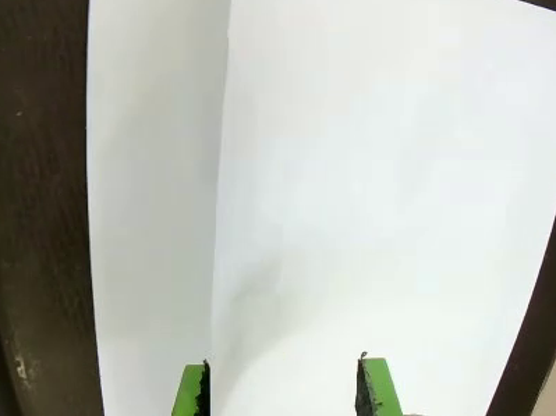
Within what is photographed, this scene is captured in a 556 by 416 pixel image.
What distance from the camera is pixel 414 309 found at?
22.5 centimetres

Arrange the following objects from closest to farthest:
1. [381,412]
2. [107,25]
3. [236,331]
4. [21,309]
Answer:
1. [381,412]
2. [107,25]
3. [21,309]
4. [236,331]

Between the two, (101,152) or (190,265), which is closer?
(101,152)

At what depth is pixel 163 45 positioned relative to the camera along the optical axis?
0.496 ft

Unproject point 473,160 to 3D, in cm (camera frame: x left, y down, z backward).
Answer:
(-8.4, -2.1, -20.5)

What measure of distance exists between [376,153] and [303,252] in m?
0.047

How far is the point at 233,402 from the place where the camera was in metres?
0.208

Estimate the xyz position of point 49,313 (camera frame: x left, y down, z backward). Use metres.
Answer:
(0.085, 0.039, -0.171)

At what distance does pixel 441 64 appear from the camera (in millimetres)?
185

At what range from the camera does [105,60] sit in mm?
147

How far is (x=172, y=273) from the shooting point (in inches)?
7.05

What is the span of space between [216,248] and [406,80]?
95mm

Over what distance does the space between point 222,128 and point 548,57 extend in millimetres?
152

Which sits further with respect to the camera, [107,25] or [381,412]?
[107,25]

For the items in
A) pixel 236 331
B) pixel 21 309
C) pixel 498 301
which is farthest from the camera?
pixel 498 301

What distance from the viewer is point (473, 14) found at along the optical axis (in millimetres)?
182

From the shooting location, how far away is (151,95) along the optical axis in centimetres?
15.6

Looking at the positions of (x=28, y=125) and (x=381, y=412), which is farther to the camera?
(x=28, y=125)

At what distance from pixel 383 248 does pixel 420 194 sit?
2.7 cm

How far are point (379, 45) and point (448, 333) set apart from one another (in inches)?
5.74

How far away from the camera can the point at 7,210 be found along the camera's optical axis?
15.4 centimetres

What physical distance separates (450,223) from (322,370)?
0.287 feet

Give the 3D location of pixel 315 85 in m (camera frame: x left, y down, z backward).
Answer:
(-0.013, -0.043, -0.172)
